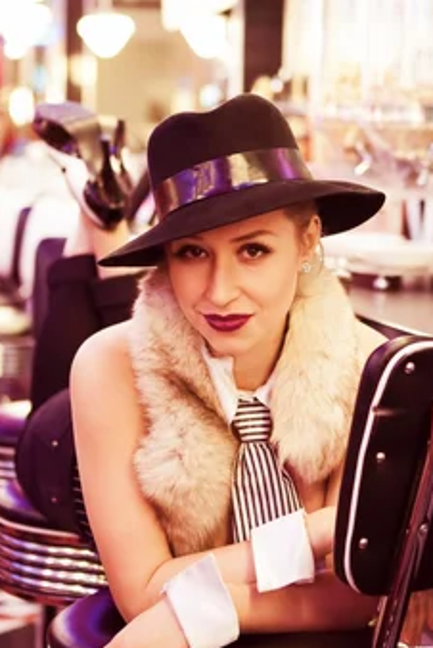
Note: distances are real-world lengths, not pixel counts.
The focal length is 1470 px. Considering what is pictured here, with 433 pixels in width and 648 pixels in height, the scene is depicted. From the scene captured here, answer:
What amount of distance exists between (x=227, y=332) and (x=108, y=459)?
22 cm

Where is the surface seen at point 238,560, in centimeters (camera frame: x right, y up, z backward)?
(3, -29, -181)

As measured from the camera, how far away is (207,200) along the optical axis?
1.83m

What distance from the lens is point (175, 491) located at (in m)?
1.85

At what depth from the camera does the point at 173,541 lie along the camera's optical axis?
1.89m

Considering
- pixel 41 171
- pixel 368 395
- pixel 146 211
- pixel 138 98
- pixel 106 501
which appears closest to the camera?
pixel 368 395

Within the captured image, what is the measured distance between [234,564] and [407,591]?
10.6 inches

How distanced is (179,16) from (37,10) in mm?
1795

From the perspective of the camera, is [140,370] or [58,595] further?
[58,595]

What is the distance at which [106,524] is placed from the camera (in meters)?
1.87

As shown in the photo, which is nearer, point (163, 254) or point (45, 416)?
point (163, 254)

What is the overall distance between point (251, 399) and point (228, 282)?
18cm

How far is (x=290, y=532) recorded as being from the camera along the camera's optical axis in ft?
5.96

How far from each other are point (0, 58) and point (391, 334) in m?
20.1

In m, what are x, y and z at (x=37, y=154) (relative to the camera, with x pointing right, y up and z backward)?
(-1.23, 1.17, -10.07)

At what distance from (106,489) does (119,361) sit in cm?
17

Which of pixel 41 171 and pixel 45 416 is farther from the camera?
pixel 41 171

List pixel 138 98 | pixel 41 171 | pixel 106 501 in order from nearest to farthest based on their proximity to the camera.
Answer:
pixel 106 501 < pixel 41 171 < pixel 138 98

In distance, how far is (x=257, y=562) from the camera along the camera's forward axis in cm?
179

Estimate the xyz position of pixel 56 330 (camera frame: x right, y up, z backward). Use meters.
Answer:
(-0.29, -0.01, -2.67)

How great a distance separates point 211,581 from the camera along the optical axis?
69.0 inches

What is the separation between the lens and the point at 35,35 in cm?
1118

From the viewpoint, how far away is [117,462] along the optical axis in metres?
1.88
